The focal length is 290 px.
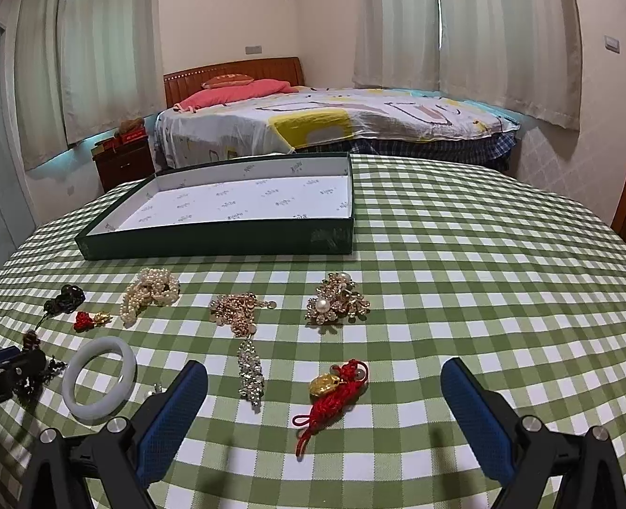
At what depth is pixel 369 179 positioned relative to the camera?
40.0cm

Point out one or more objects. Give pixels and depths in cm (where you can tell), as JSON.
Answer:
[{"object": "pearl strand", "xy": [150, 293]}, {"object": "bed", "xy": [331, 121], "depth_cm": 64.8}, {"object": "crystal strand", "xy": [250, 373]}]

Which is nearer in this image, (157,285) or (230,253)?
(157,285)

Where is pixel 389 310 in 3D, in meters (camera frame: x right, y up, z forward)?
(0.052, -0.038, 0.189)

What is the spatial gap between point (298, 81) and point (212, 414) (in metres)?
3.095

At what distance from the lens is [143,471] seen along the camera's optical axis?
0.050 m

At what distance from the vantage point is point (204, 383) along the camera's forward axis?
0.335ft

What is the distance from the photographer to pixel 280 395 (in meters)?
0.142

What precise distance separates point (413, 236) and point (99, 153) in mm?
2243

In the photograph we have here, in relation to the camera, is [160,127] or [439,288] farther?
[160,127]

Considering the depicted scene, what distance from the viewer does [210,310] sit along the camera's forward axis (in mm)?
197

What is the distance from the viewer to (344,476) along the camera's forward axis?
0.333 ft

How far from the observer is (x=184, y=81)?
198.4 cm

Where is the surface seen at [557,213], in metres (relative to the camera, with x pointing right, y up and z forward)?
(0.374, 0.076, 0.323)

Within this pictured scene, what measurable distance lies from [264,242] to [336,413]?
0.157 m

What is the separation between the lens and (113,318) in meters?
0.197

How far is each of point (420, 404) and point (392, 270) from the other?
0.118 meters

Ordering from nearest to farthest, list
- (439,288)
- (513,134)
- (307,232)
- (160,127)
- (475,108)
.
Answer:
1. (439,288)
2. (307,232)
3. (513,134)
4. (475,108)
5. (160,127)
